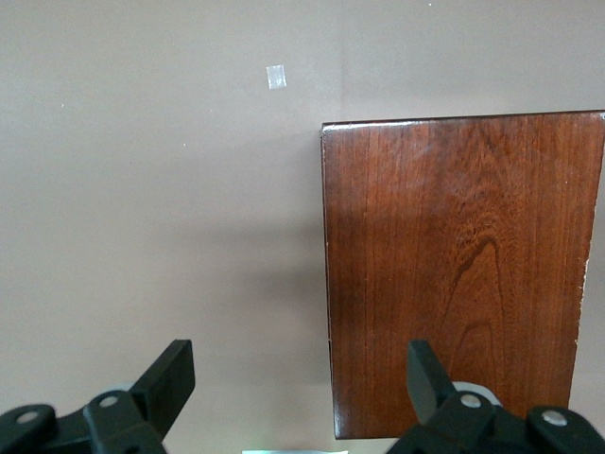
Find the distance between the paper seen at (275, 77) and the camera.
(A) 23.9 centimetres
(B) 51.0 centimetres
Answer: B
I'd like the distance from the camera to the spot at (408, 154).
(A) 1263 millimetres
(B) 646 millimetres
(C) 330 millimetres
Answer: C
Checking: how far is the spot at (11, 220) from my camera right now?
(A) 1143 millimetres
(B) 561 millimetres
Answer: B
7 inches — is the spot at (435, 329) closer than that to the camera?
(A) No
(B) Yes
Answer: A
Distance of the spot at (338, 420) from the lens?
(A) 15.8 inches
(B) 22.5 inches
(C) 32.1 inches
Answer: A
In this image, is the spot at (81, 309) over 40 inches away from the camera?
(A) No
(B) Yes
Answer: A
